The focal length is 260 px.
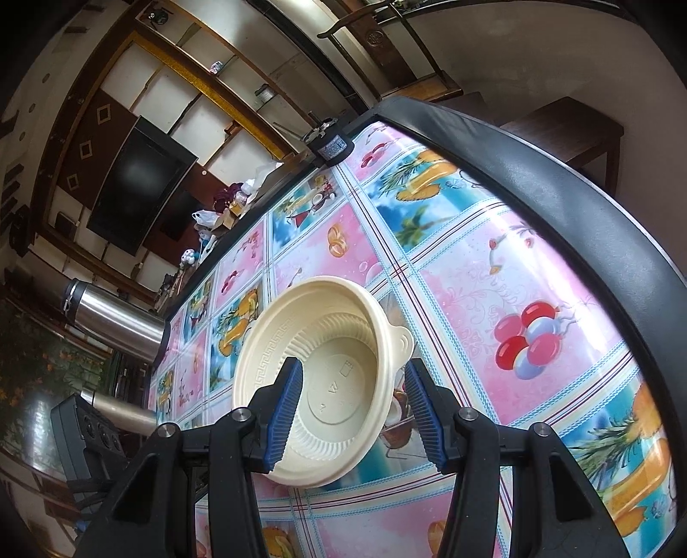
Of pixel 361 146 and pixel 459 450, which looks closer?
pixel 459 450

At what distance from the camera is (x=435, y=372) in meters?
0.151

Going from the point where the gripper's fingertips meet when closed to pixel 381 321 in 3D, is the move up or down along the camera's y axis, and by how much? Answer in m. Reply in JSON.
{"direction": "up", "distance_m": 0.023}

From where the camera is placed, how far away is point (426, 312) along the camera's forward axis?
0.565 feet

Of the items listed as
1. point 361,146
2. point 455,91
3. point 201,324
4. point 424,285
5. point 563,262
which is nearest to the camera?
point 563,262

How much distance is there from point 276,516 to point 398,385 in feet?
0.532

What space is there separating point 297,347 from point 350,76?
174.5 cm

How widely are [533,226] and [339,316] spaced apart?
0.514ft

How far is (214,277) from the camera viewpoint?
461 millimetres

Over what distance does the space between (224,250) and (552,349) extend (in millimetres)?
552

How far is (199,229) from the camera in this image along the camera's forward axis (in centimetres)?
206.6

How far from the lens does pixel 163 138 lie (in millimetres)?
1380

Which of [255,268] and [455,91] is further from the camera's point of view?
[455,91]

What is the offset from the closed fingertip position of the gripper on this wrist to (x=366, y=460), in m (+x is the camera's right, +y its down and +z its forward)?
(0.010, 0.074, 0.022)

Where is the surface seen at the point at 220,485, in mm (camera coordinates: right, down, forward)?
(-32, 47, 47)

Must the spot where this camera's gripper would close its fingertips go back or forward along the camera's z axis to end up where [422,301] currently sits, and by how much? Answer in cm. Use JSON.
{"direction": "forward", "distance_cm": 4.8}

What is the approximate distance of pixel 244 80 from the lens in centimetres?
133.2

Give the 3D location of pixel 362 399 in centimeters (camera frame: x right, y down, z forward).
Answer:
(0.8, 7.3, 17.5)

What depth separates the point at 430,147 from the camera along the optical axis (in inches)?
9.94

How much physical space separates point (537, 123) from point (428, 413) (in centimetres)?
84.8

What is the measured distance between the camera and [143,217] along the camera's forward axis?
177.3 cm

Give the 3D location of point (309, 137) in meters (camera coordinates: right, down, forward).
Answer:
(-0.063, -0.241, 0.348)

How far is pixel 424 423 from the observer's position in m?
0.084

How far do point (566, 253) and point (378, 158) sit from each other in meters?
0.252

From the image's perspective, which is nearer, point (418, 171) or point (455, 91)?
point (418, 171)

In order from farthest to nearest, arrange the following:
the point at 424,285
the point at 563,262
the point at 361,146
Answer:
1. the point at 361,146
2. the point at 424,285
3. the point at 563,262

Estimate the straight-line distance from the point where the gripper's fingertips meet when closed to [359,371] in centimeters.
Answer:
6.1
